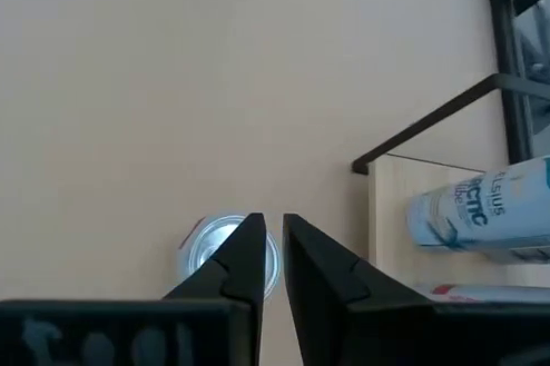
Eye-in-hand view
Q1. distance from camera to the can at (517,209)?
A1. 22.9 cm

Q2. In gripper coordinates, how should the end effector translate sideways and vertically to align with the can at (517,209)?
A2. 16.7 cm right, 5.0 cm down

